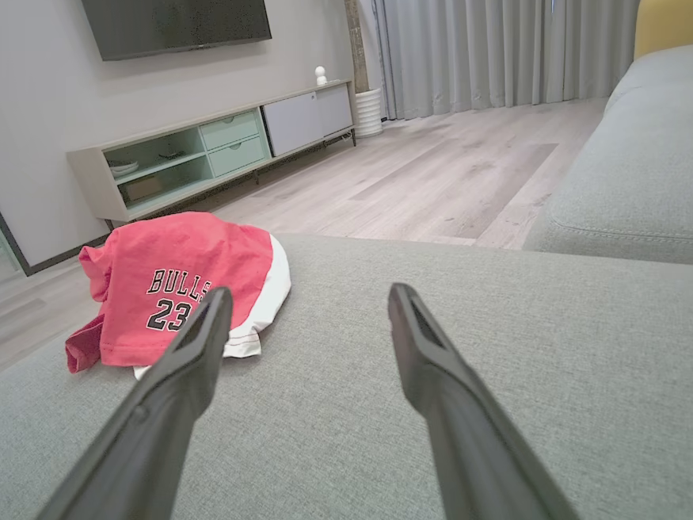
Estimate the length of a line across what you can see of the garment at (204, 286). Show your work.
Real size ≈ 18.1 cm
Edge pixels: (102, 305), (288, 271)
Size in the image = √((288 - 102)² + (305 - 271)²) = 189 px
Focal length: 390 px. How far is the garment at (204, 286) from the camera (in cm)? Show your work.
Distance = focal length × real size / size in the image = 390 × 18.1 / 189 = 37.3 cm
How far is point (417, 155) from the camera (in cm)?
239.4
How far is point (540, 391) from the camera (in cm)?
22.4
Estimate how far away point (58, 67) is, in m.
1.84
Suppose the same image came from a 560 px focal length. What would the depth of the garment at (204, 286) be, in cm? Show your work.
Distance = focal length × real size / size in the image = 560 × 18.1 / 189 = 53.6 cm
